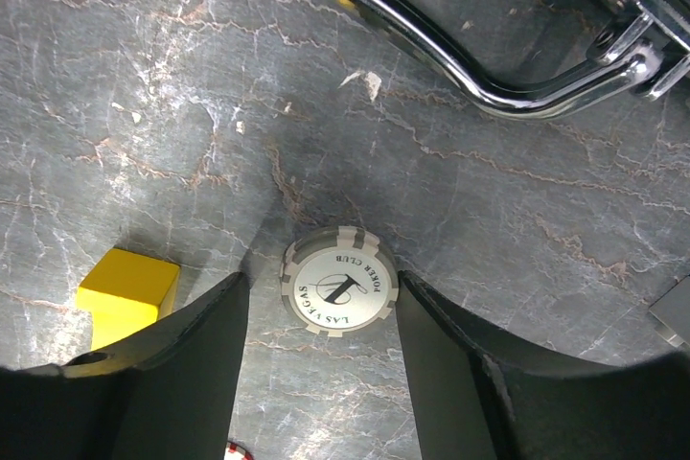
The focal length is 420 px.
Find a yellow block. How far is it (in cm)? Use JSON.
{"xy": [126, 292], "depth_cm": 12.9}
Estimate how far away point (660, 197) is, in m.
0.142
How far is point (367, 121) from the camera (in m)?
0.128
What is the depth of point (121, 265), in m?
0.139
